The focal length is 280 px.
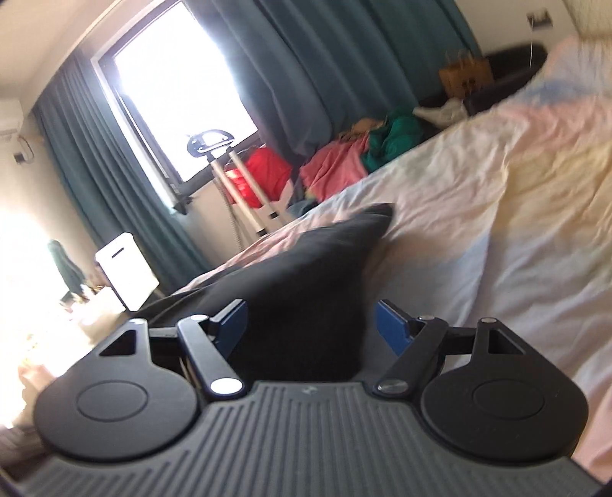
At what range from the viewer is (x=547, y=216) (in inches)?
10.83

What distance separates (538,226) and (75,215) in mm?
2503

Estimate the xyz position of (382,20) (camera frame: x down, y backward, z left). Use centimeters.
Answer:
(-134.7, -134.0, -43.6)

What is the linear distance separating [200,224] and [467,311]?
6.068 ft

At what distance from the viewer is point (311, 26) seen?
1358mm

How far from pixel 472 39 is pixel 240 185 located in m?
1.820

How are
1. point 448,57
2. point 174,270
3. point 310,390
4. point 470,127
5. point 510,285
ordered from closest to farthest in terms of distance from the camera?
point 310,390, point 510,285, point 470,127, point 448,57, point 174,270

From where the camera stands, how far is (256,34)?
4.474 ft

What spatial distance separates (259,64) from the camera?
4.695 feet

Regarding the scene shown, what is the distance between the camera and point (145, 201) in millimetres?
1668

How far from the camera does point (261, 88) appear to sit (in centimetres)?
149.2

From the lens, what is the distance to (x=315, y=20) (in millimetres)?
1345

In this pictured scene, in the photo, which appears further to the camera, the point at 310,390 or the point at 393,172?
the point at 393,172

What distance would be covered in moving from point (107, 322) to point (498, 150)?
5.798 ft

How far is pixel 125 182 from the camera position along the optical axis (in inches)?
63.97

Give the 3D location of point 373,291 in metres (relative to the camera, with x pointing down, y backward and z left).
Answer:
(0.067, -0.355, -0.079)

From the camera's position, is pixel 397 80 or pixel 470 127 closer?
pixel 470 127

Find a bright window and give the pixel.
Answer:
(180, 84)
